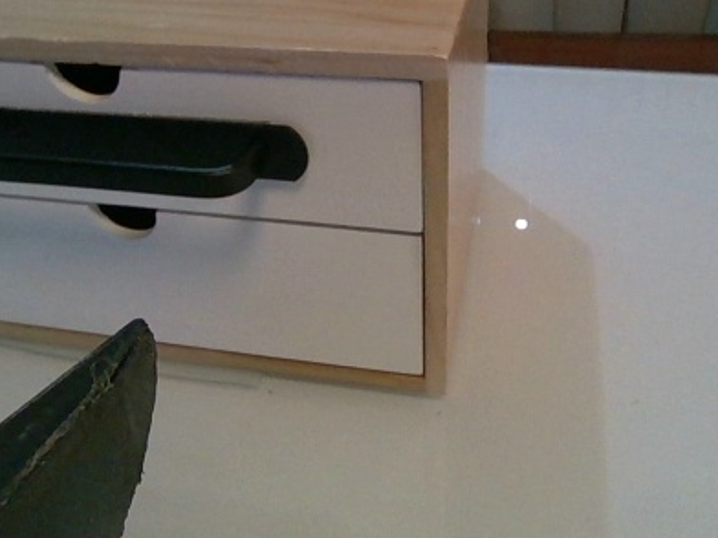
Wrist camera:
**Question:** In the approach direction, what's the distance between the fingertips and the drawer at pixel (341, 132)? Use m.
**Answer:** About 0.220 m.

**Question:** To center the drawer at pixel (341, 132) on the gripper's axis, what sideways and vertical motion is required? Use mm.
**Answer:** 32 mm to the left, then 75 mm down.

